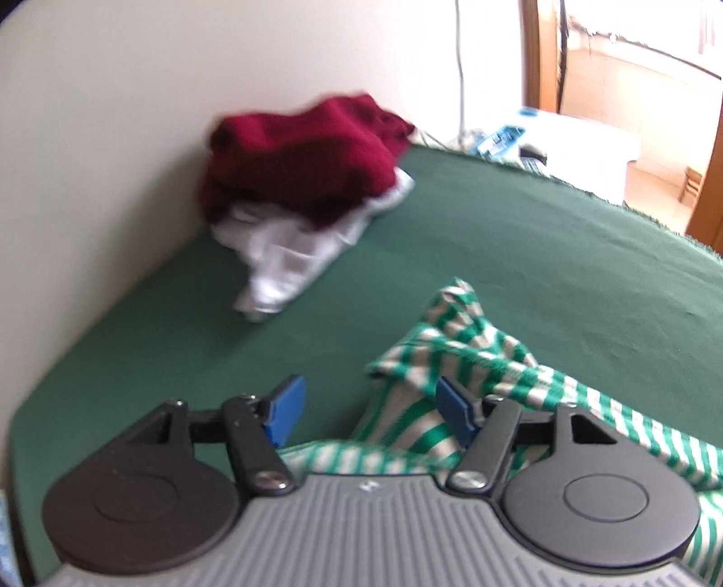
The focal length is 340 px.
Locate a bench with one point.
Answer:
[520,235]

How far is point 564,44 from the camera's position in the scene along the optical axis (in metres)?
0.964

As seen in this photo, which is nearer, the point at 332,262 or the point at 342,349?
the point at 342,349

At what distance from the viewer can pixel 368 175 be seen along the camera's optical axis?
12.94 inches

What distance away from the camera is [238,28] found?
1.044 ft

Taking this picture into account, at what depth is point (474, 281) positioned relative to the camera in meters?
0.283

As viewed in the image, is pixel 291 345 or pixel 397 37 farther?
pixel 397 37

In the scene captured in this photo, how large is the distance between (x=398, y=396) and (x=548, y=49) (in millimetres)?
1425

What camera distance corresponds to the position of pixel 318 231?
332 mm

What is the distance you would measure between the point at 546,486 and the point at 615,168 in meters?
0.908

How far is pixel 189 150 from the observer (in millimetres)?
369

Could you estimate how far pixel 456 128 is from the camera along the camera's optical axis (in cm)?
77.9

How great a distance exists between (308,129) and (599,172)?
70.1 centimetres

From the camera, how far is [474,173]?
1.328 feet

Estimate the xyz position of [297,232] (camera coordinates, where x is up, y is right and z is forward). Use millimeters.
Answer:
(72, -74, 329)

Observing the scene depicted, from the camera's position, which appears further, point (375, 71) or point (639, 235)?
point (375, 71)

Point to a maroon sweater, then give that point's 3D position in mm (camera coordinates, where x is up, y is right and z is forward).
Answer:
(307, 154), at (150, -63, 310)

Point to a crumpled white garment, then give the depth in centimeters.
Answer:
(294,253), 31.5 centimeters

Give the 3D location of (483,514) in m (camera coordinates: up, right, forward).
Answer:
(-0.038, 0.020, 0.051)

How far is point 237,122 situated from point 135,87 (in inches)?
6.18
